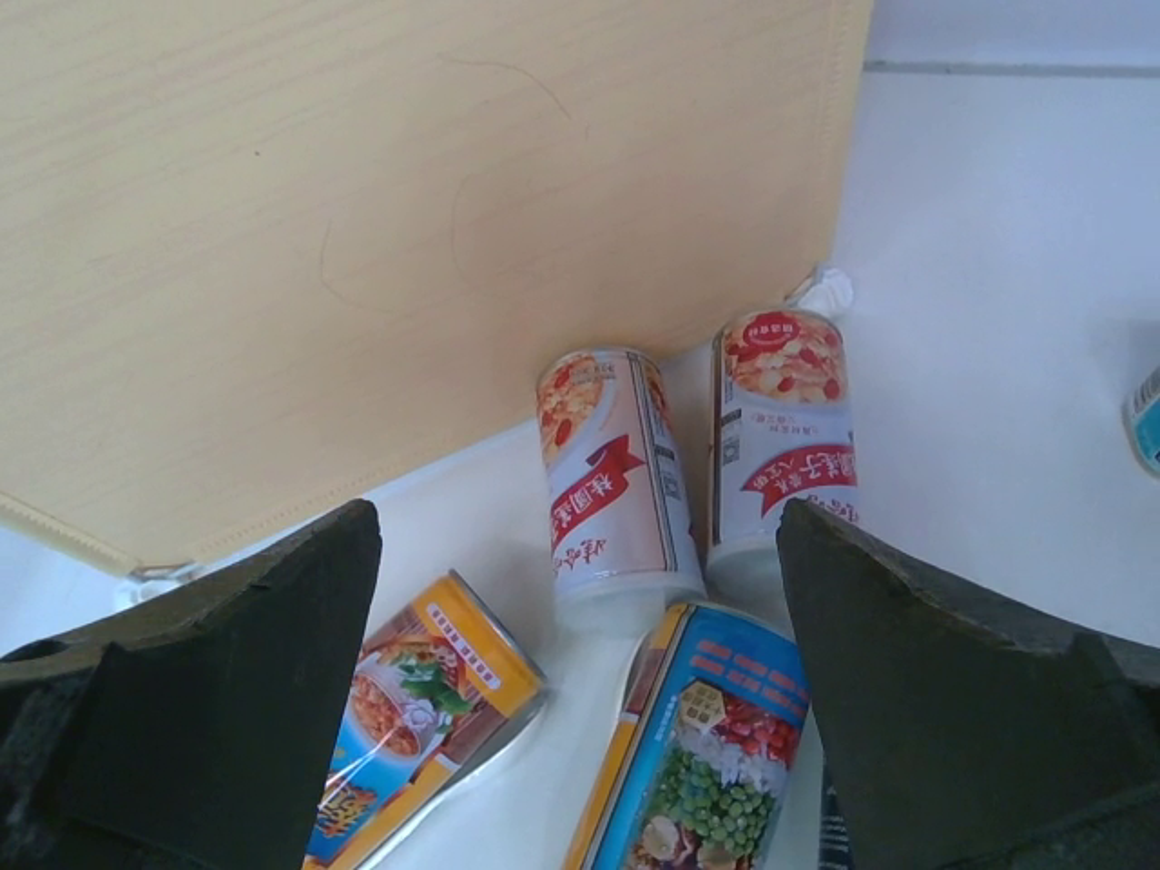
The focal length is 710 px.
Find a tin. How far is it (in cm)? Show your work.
Location: (691, 783)
Edges: (617, 728), (783, 786)
Size in pixels = sqrt((783 - 617)**2 + (786 - 728)**2) = 176 px
Physical size ~ 6.1 cm
Depth = focal length * physical size / size in pixels = 710 * 6.1 / 176 = 24.6 cm
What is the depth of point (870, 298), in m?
0.406
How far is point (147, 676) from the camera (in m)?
0.071
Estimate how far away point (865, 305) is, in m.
0.405
